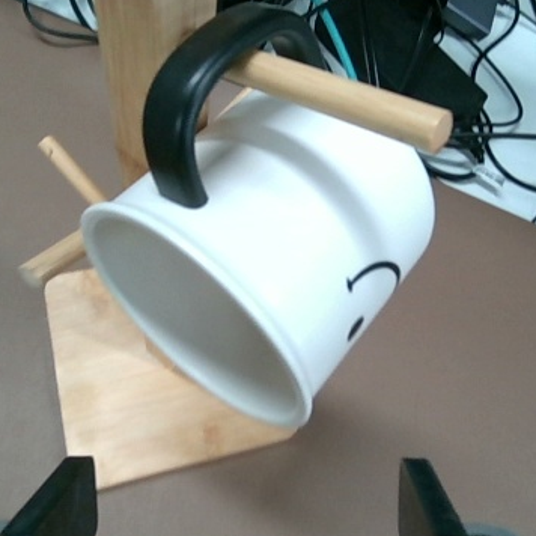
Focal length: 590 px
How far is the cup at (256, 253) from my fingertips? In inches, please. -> 2.7 in
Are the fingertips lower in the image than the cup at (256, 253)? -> yes
